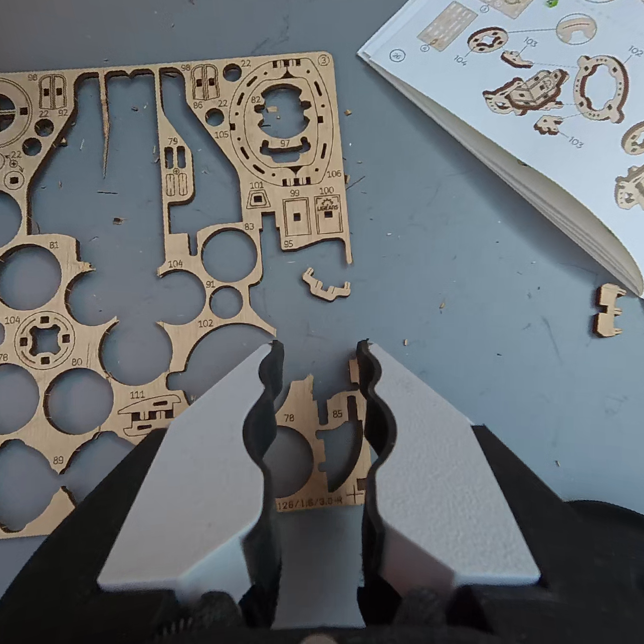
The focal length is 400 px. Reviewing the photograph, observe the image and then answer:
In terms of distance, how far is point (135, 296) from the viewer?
0.533ft

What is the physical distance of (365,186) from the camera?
174 millimetres

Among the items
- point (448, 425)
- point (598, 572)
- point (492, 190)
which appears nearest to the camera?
point (598, 572)

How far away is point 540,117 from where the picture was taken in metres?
0.167

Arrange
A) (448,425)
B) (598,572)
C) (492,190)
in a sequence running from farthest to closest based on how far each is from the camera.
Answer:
(492,190), (448,425), (598,572)

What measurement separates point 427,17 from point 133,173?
13.8cm

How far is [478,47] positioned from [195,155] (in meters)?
0.123

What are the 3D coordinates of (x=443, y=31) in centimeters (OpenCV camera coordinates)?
(5.0, -11.6, 18.6)

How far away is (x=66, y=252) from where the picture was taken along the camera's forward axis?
16.2 centimetres

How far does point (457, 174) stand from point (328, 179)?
53 millimetres

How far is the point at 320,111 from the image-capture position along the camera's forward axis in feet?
0.585

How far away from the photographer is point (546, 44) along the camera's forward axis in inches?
7.01

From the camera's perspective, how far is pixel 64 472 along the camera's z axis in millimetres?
145

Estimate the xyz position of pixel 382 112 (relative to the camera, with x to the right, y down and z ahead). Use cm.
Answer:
(2.5, -8.4, 18.2)

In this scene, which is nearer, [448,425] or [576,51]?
[448,425]

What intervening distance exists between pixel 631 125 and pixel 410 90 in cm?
8.4

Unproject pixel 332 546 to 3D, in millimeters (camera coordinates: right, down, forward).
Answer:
(4, 85, 140)

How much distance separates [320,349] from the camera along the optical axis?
158mm

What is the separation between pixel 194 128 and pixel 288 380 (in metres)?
0.111

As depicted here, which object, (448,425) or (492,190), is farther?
(492,190)

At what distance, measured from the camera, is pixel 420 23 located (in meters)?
0.188

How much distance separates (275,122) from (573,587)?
0.599 feet
